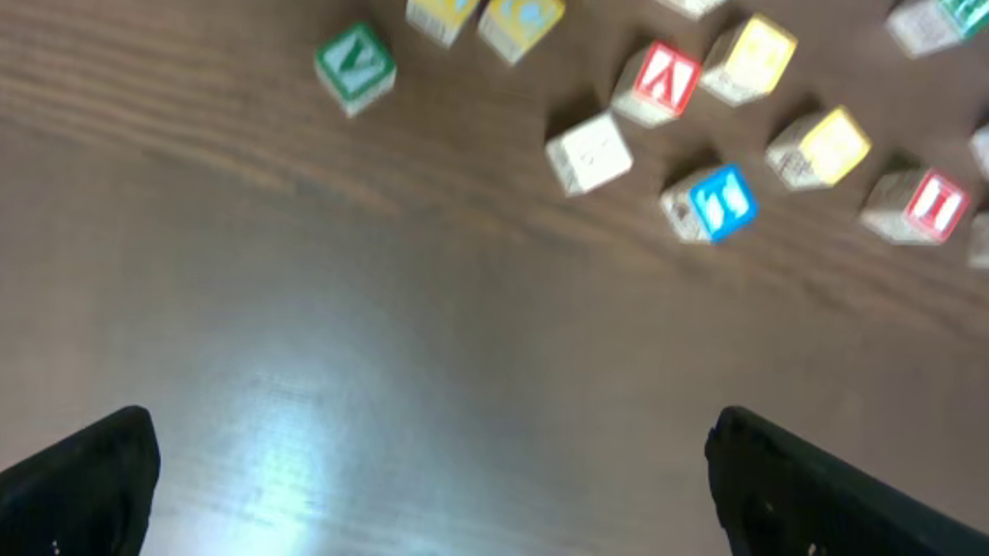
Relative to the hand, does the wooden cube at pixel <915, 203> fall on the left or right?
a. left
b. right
b
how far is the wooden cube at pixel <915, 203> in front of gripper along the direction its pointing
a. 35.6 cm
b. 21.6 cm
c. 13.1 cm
b
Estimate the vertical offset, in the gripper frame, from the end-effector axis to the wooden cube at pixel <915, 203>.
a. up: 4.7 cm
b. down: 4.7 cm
b
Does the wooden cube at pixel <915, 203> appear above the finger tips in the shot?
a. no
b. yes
b
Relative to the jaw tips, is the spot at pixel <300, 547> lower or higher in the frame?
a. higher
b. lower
b
